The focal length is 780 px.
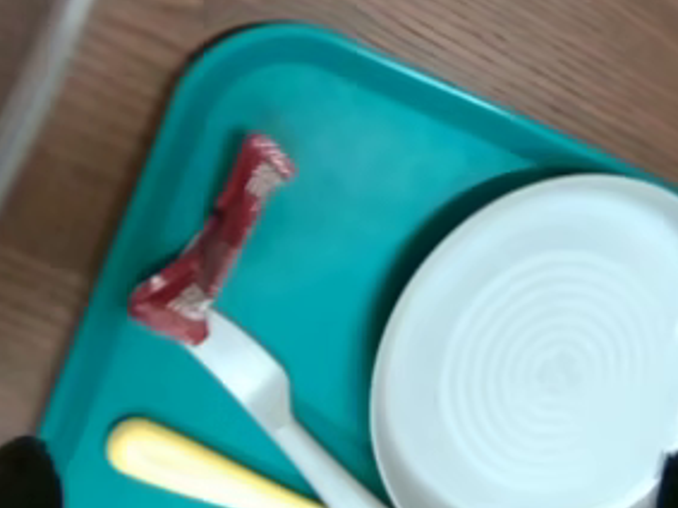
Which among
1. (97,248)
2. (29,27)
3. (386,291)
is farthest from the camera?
(386,291)

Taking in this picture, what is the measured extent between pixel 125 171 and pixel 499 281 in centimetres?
16.3

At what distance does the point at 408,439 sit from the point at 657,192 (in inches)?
5.96

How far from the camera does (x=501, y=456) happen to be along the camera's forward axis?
0.358 m

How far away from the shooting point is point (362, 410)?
34.3 cm

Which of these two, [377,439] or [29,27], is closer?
[29,27]

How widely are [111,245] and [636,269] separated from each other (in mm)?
228

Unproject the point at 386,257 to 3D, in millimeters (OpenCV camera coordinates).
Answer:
(20, 1, 330)

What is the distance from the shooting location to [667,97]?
1.126ft

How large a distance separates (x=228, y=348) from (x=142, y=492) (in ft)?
0.235

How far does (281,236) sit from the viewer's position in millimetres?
320

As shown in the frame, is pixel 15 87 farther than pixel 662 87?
No

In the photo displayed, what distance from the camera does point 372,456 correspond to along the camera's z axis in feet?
1.142

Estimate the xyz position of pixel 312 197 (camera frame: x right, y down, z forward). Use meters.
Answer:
(-0.011, -0.023, 0.319)

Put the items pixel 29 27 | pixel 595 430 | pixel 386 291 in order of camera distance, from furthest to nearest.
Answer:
pixel 595 430, pixel 386 291, pixel 29 27

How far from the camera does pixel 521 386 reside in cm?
35.3

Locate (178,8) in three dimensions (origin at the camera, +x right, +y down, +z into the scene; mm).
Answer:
(-62, -95, 296)

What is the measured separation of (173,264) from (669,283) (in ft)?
0.725

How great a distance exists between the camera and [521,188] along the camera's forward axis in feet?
1.100

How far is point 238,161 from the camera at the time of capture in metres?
0.298

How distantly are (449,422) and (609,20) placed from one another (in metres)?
0.190

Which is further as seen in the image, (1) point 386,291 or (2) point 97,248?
(1) point 386,291

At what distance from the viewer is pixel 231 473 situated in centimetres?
32.9
